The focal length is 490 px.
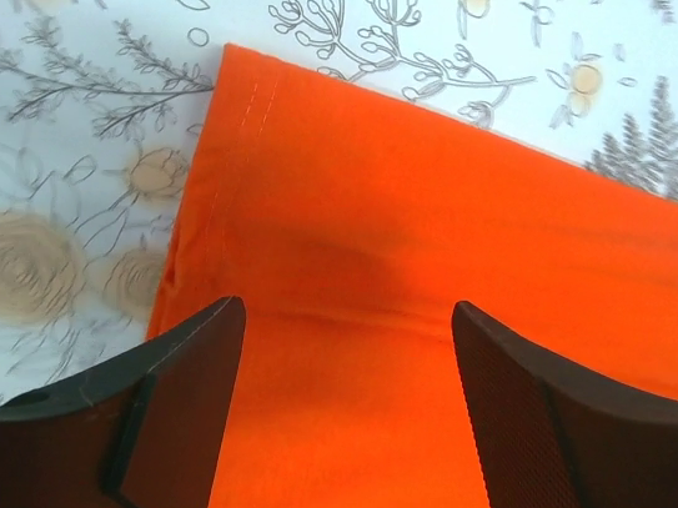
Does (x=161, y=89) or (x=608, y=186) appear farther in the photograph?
(x=608, y=186)

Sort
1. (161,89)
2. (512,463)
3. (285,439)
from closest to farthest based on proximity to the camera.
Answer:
1. (512,463)
2. (161,89)
3. (285,439)

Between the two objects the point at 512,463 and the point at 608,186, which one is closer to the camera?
the point at 512,463

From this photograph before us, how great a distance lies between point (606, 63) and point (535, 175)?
0.054 m

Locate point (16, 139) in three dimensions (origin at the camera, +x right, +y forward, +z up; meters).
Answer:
(-0.103, 0.157, 0.037)

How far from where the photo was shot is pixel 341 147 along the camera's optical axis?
6.79 inches

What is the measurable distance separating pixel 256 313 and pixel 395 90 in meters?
0.095

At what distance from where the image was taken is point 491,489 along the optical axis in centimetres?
10.7

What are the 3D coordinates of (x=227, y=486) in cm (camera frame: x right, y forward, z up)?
(-4.2, 18.4, -8.7)

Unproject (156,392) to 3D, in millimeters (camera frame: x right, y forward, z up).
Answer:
(-32, 87, -24)

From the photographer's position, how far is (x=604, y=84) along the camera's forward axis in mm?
191

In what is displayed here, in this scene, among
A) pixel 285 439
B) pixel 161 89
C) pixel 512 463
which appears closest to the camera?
pixel 512 463

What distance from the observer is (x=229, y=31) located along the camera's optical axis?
0.163m

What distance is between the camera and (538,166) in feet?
0.618

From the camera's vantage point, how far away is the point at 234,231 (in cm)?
17.1

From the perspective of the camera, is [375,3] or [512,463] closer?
[512,463]

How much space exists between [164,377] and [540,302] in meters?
0.155

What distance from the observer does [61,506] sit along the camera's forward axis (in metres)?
0.063

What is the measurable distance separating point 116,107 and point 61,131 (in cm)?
1.9

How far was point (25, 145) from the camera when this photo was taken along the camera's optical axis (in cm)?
15.8

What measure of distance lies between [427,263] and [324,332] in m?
0.047

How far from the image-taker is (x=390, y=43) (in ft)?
0.567

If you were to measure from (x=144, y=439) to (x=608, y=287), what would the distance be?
18.8cm
